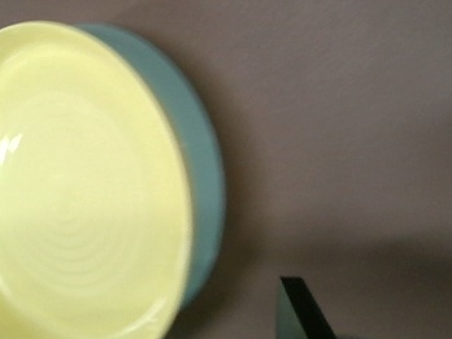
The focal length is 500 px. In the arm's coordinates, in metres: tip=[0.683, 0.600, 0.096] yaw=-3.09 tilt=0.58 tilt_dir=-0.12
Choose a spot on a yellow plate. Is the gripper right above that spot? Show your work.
Yellow plate: pixel (61, 196)
Where the gripper would land: (246, 226)
Offset right in the picture ≈ -0.102 m
Offset up in the picture ≈ 0.008 m
Picture right, in the arm's axes = (cos(yaw), sin(yaw)) = (cos(-3.09), sin(-3.09)) = (-0.999, -0.052)
Picture up, in the arm's axes = (-sin(yaw), cos(yaw)) = (0.052, -0.999)
Move = offset right × picture right + offset up × picture up = -0.102 × (-0.999, -0.052) + 0.008 × (0.052, -0.999) = (0.102, -0.003) m
Goal = tip + move = (0.683, 0.600) + (0.102, -0.003) = (0.785, 0.597) m
Length of the move = √(0.102² + (-0.003)²) = 0.102 m
Lined up (within 0.02 m)? 0.102 ≥ 0.02, so no
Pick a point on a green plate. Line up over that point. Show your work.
Green plate: pixel (198, 161)
Where the gripper would land: (246, 226)
Offset right in the picture ≈ -0.016 m
Offset up in the picture ≈ 0.032 m
Picture right, in the arm's axes = (cos(yaw), sin(yaw)) = (cos(-3.09), sin(-3.09)) = (-0.999, -0.052)
Picture up, in the arm's axes = (-sin(yaw), cos(yaw)) = (0.052, -0.999)
Move = offset right × picture right + offset up × picture up = -0.016 × (-0.999, -0.052) + 0.032 × (0.052, -0.999) = (0.018, -0.031) m
Goal = tip + move = (0.683, 0.600) + (0.018, -0.031) = (0.701, 0.569) m
Length of the move = √(0.018² + (-0.031)²) = 0.036 m
Already lined up (within 0.02 m)? 0.036 ≥ 0.02, so no
